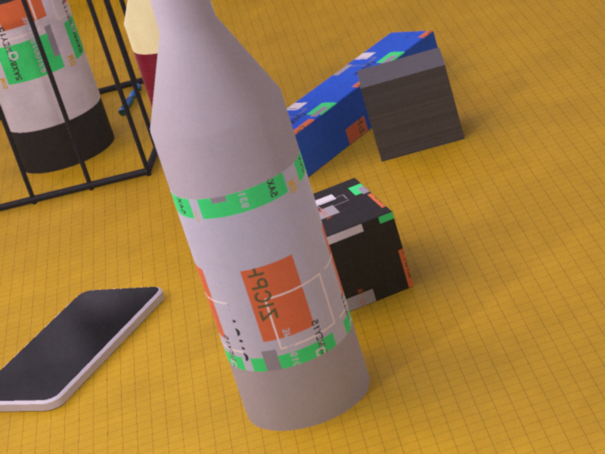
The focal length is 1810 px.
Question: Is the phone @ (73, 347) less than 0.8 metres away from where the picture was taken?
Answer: No.

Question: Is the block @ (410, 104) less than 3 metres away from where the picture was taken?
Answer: Yes.

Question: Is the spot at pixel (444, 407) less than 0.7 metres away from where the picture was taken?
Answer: No.

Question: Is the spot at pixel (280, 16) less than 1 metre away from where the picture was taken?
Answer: No.

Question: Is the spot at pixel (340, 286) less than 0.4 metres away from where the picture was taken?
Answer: No.

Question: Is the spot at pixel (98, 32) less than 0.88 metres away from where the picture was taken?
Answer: No.

